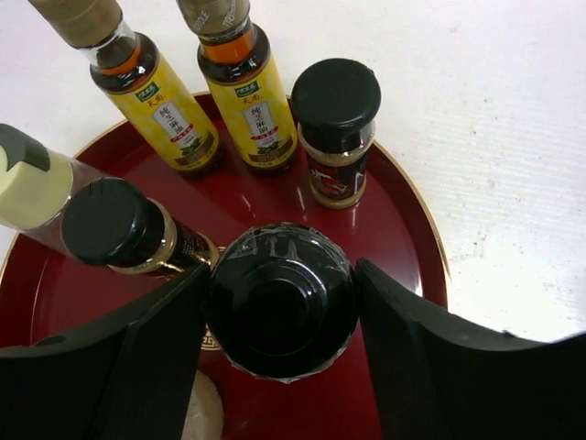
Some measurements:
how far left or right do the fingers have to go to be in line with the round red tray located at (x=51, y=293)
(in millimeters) left by 176 mm
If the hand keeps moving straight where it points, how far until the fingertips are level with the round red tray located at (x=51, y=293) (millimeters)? roughly 51 mm
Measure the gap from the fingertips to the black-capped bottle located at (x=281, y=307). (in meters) roughly 0.031 m
